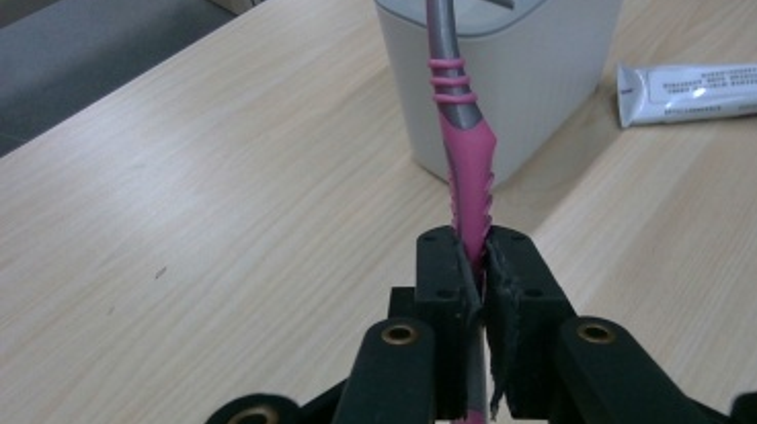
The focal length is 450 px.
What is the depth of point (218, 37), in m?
0.410
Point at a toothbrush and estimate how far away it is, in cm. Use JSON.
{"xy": [468, 138], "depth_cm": 9.1}
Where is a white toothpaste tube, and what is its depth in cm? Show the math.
Pixel: (669, 93)
Opposite edges: (743, 64), (744, 113)
Span in pixels = √((744 - 743)² + (113 - 64)²) = 49 px
Physical span ≈ 3.1 cm
Distance from the camera = focal length × physical span / span in pixels = 450 × 3.1 / 49 = 28.5 cm
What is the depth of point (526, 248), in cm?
9.6
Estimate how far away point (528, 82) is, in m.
0.224
